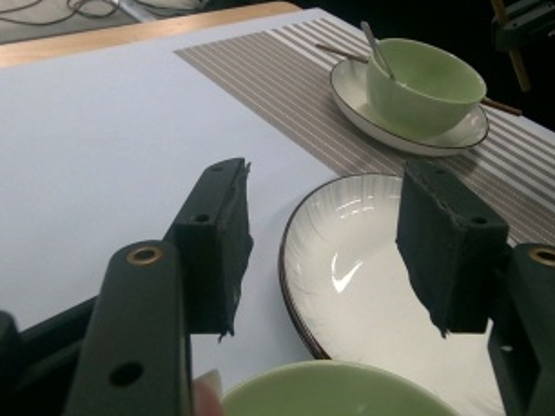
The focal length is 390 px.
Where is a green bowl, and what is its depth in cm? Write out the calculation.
Location: (320, 387)
Edge pixels: (234, 387), (419, 387)
Apparent size = 419 - 234 = 185 px
True size: about 6.6 cm
Distance = focal length * true size / apparent size = 390 * 6.6 / 185 = 13.9 cm
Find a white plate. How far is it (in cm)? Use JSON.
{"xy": [467, 135], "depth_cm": 41.1}
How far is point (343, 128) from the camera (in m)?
0.417
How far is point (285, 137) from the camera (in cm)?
38.3
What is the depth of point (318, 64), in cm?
51.0
